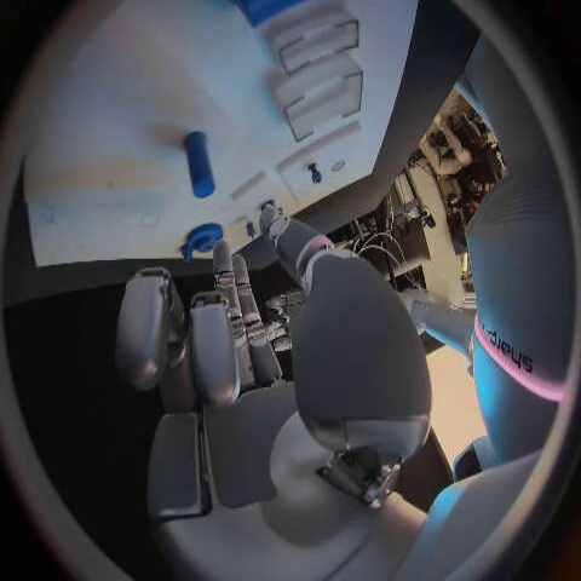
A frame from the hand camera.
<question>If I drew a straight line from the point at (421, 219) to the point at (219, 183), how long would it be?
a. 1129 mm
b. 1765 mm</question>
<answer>b</answer>
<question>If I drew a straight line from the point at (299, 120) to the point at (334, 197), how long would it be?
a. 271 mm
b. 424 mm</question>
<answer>a</answer>
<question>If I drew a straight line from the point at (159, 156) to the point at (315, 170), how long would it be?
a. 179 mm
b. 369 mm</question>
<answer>a</answer>
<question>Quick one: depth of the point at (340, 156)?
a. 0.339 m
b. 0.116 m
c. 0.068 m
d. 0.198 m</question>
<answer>d</answer>
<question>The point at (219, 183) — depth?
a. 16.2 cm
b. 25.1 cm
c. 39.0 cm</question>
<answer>a</answer>
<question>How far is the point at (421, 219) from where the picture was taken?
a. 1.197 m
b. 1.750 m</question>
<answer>a</answer>
